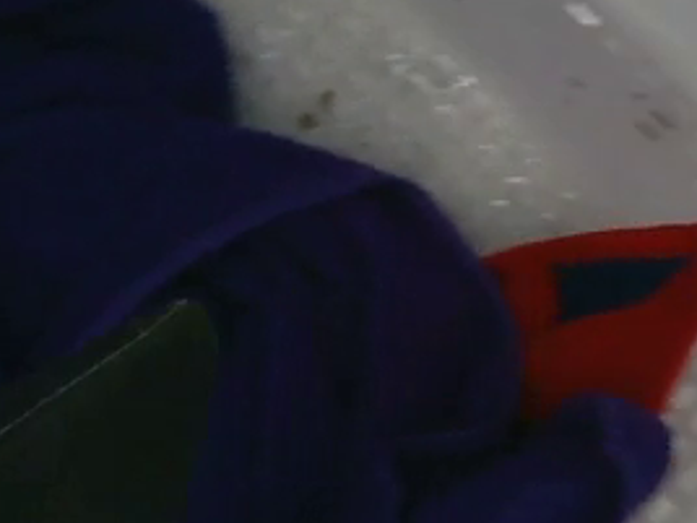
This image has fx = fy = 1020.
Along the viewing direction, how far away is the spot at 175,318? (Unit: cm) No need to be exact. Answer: 14 centimeters
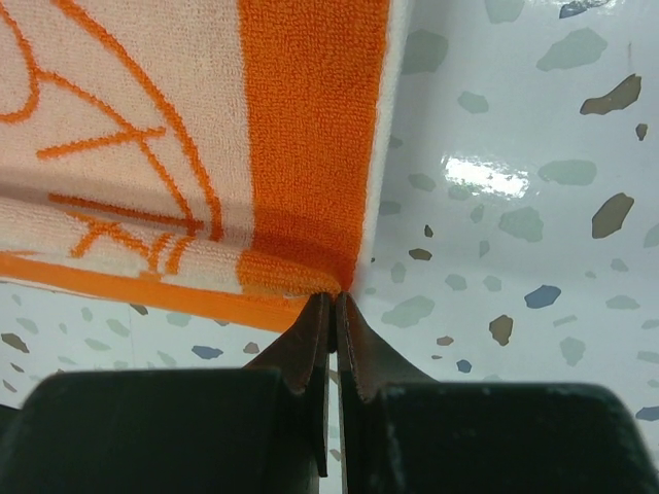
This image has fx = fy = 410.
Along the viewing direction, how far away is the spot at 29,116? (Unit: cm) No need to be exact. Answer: 16 centimeters
